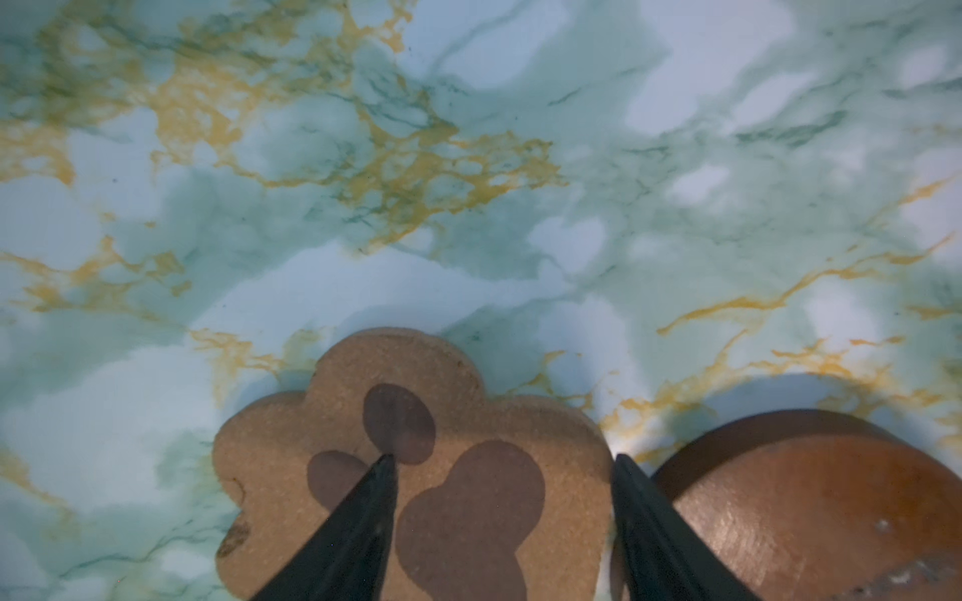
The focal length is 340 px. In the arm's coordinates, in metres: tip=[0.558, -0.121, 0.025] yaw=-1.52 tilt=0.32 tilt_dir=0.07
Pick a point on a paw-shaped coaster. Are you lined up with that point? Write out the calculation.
Paw-shaped coaster: pixel (502, 516)
Going straight down, the gripper lands at: (498, 459)
Error right in the image ≈ 0.001 m
Error up in the image ≈ -0.017 m
Image right, in the arm's axes = (cos(yaw), sin(yaw)) = (cos(-1.52), sin(-1.52)) = (0.051, -0.999)
Image up, in the arm's axes = (-sin(yaw), cos(yaw)) = (0.999, 0.051)
Move = error right × image right + error up × image up = 0.001 × (0.051, -0.999) + (-0.017) × (0.999, 0.051) = (-0.017, -0.002) m
New position = tip + move = (0.558, -0.121) + (-0.017, -0.002) = (0.541, -0.123) m
Distance to move = √((-0.017)² + (-0.002)²) = 0.017 m
Lined up (within 0.02 m)? 0.017 < 0.02, so yes
